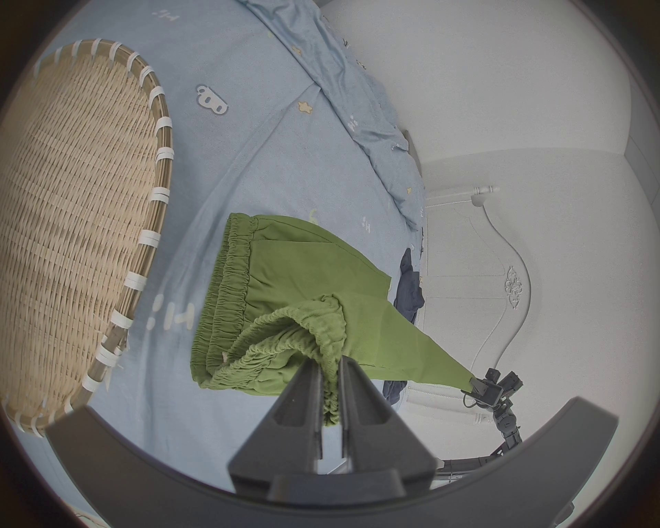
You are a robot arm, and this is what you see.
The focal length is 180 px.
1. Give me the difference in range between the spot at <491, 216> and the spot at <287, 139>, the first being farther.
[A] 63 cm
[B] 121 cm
A
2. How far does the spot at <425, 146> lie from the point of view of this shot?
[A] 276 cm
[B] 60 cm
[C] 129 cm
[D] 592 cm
C
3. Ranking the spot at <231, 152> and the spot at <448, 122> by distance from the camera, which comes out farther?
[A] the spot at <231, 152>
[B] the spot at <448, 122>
B
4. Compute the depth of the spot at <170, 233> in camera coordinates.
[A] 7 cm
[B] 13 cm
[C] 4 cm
B
